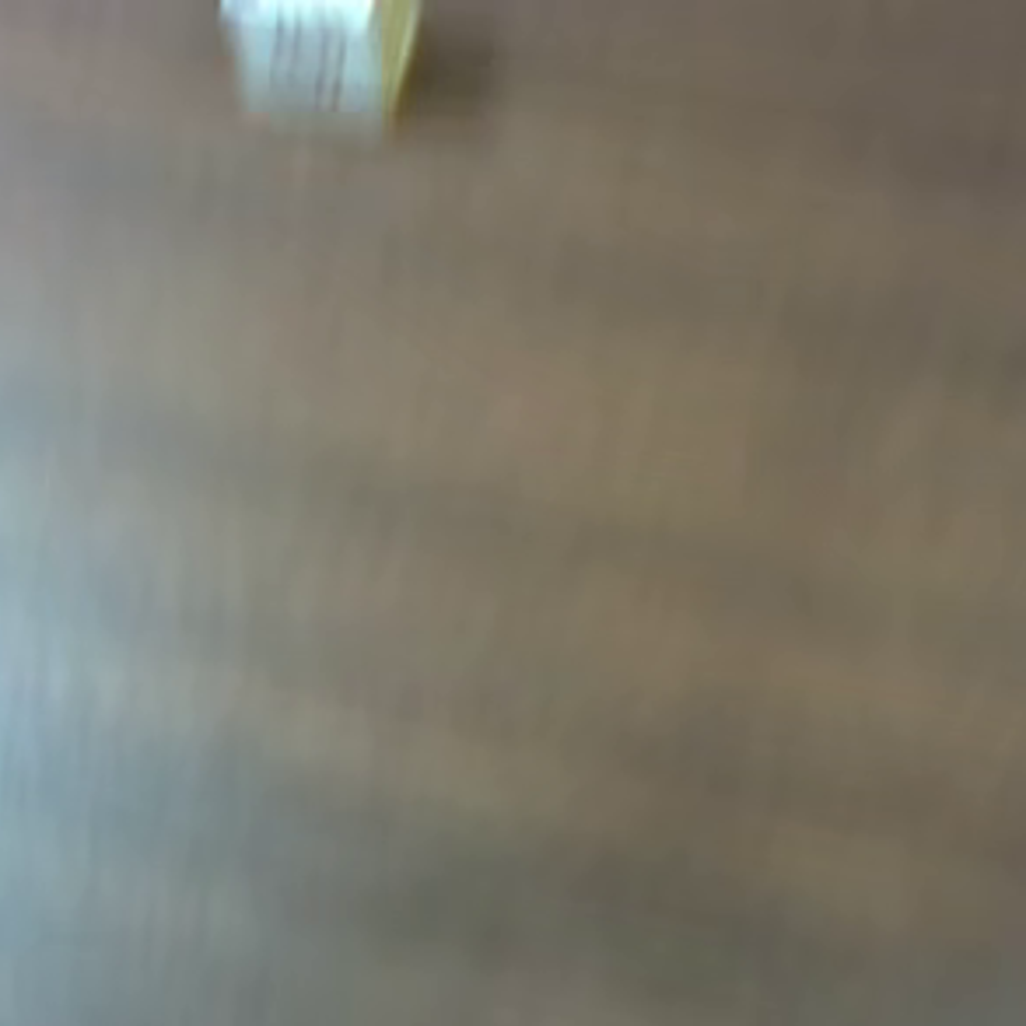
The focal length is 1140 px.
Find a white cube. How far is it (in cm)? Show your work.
Position in the image: (320, 50)
Edges: (236, 64), (404, 64)
Apparent size = 404 - 236 = 168 px
Physical size ≈ 3.6 cm
Distance from the camera = focal length * physical size / apparent size = 1140 * 3.6 / 168 = 24.4 cm
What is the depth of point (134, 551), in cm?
20.2
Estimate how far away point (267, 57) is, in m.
0.23
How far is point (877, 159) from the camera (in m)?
0.23
